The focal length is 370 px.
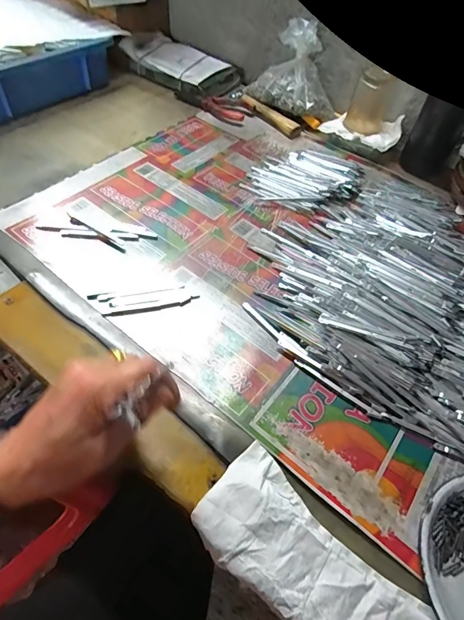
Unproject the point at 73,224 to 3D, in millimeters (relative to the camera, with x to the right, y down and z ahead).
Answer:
(-193, -105, 451)

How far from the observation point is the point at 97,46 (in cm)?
60.2

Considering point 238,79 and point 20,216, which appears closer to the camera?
point 20,216

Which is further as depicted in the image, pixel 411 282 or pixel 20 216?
pixel 20 216

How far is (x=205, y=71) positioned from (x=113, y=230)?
0.397 metres

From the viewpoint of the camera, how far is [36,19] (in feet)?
2.072

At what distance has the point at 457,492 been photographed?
0.292 metres

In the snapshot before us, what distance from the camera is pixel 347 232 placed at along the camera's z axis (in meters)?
0.461

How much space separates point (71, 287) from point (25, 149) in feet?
0.929

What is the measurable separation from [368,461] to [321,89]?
0.571m

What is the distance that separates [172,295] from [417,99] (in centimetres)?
49.7

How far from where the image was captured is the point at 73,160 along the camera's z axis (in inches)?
21.38

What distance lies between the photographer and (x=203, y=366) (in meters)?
0.349

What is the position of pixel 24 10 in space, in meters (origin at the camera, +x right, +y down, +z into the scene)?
(-0.355, -0.511, 0.634)

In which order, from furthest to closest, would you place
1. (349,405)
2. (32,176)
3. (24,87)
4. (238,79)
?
(238,79) > (24,87) > (32,176) > (349,405)

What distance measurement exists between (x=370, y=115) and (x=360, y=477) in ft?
1.748

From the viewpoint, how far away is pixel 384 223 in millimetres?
452

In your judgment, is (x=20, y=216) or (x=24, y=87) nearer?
(x=20, y=216)

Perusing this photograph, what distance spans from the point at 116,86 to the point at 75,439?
0.663 metres

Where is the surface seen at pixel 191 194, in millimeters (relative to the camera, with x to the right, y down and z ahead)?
(-56, -158, 505)

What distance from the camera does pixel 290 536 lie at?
26.3 centimetres

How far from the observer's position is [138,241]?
443 millimetres

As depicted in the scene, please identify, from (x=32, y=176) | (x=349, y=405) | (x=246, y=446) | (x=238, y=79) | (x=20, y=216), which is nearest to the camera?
(x=246, y=446)
